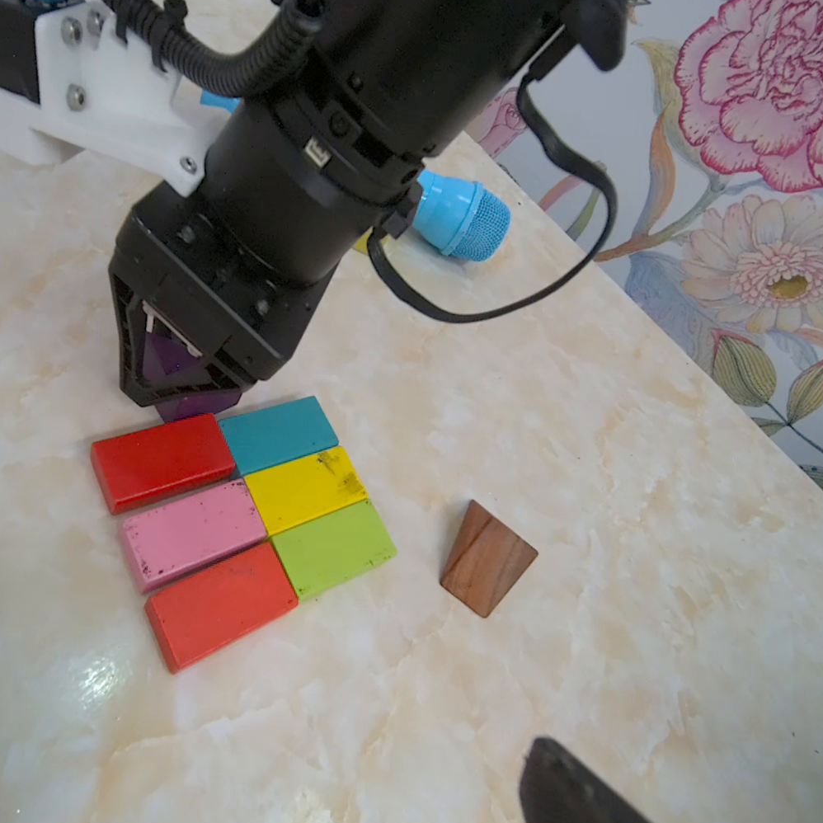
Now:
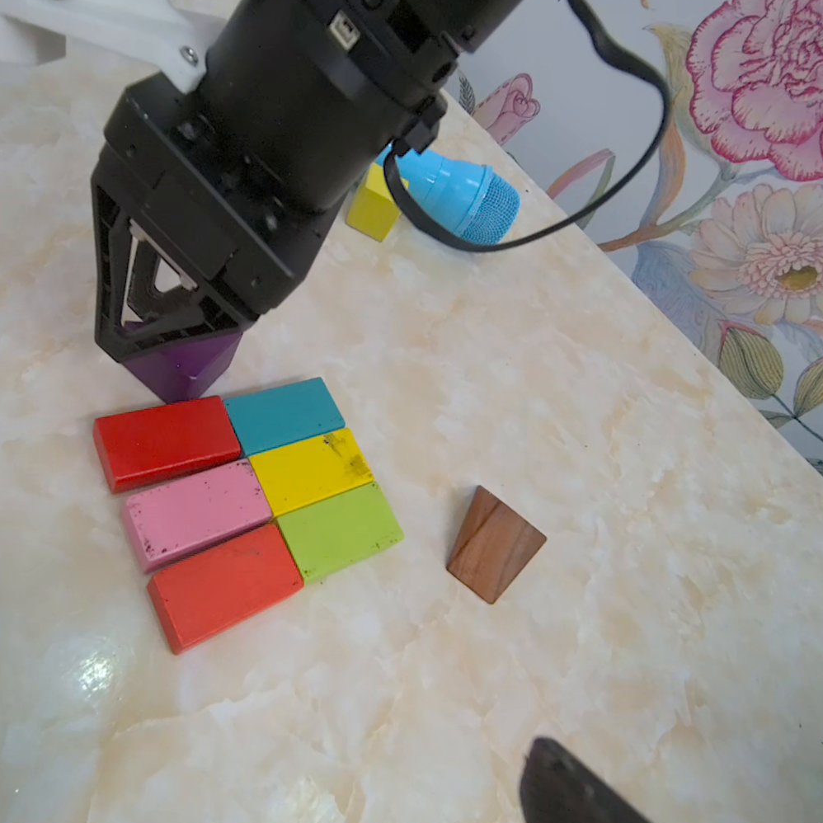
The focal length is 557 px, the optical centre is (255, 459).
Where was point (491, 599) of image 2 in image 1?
[485, 613]
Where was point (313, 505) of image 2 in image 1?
[308, 523]
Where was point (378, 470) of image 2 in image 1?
[372, 487]
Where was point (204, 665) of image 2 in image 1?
[200, 684]
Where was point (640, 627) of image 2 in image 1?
[633, 638]
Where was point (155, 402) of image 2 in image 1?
[151, 422]
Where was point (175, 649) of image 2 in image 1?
[172, 668]
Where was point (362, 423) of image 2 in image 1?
[355, 440]
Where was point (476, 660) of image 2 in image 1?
[469, 674]
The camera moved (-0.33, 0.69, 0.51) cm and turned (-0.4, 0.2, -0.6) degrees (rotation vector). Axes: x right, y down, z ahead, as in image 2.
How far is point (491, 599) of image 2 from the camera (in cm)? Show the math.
Same point in image 1: (485, 613)
Lens distortion: small, but non-square pixels can throw off triangulation
Estimated depth ≈ 28.1 cm
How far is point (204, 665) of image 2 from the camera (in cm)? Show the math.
Same point in image 1: (200, 684)
Lens distortion: small, but non-square pixels can throw off triangulation
Estimated depth ≈ 22.4 cm
